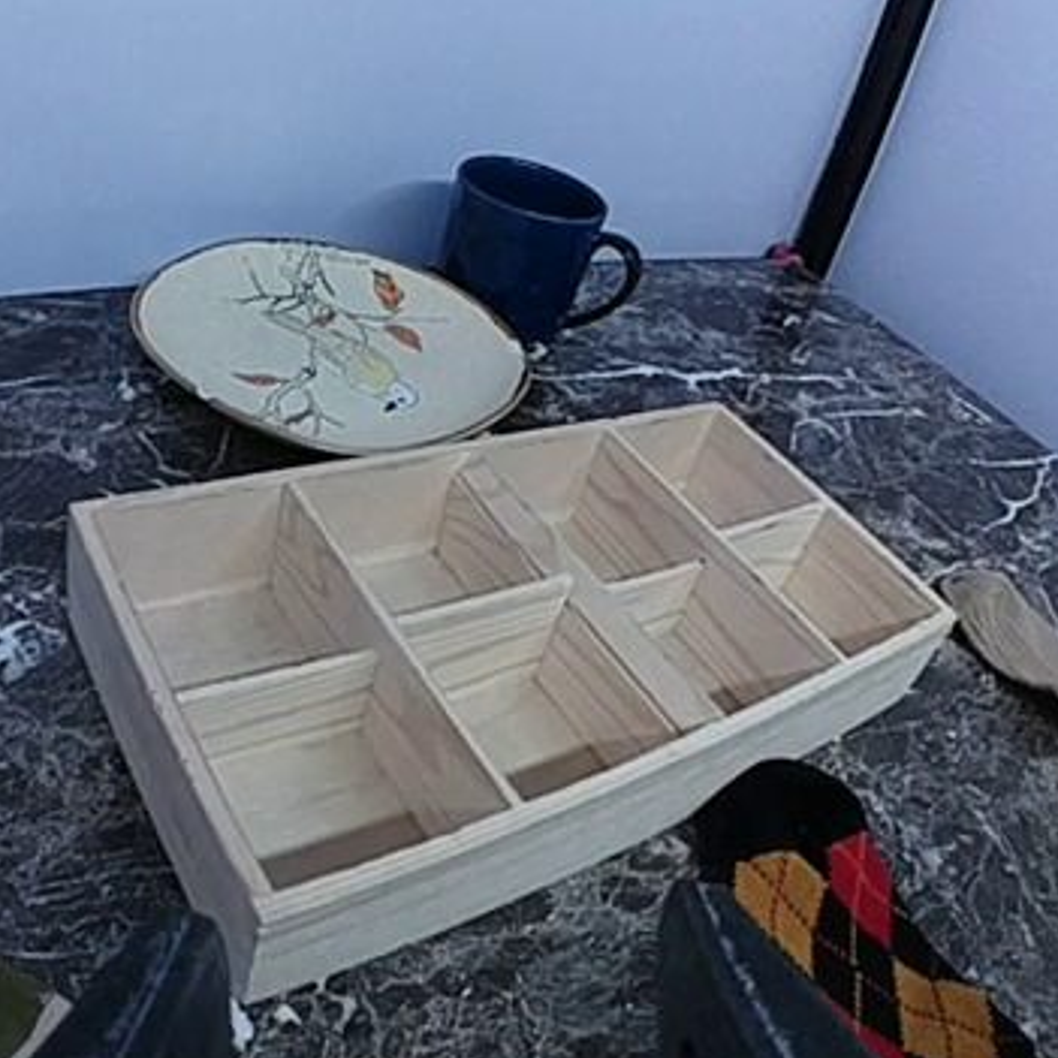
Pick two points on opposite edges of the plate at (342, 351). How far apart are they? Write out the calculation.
True span ~ 19.8 cm
Edges: (140, 289), (514, 404)
Apparent span = sqrt((514 - 140)**2 + (404 - 289)**2) = 391 px
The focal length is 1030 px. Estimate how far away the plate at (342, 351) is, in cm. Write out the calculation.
Depth = focal length * true span / apparent span = 1030 * 19.8 / 391 = 52.2 cm
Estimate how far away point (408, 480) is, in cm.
39.6
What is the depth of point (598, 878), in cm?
31.2
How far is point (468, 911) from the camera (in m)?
0.28
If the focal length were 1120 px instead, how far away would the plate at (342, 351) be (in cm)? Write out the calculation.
Depth = focal length * true span / apparent span = 1120 * 19.8 / 391 = 56.7 cm
